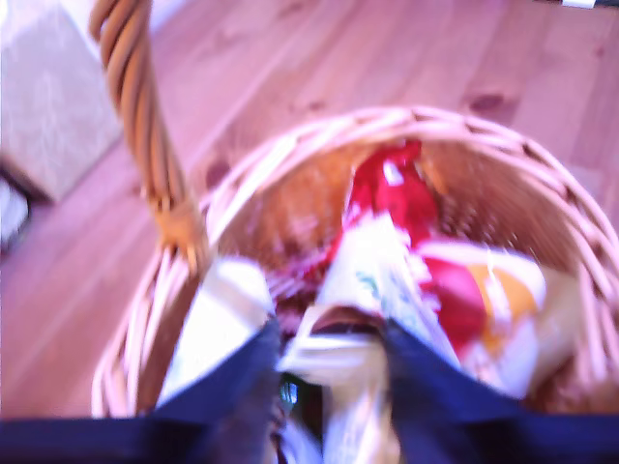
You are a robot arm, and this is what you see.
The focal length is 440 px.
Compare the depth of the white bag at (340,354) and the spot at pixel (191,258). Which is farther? The spot at pixel (191,258).
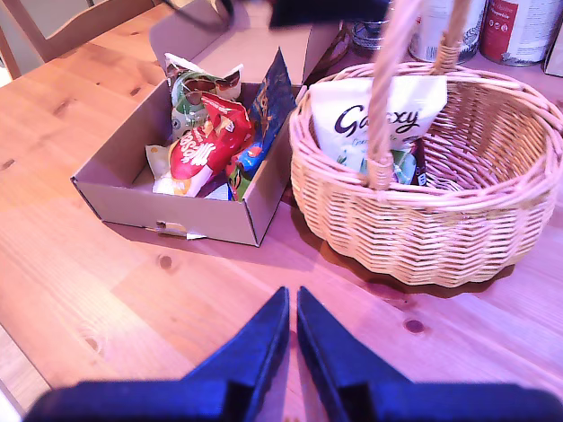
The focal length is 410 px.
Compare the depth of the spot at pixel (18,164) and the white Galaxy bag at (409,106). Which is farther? The spot at pixel (18,164).
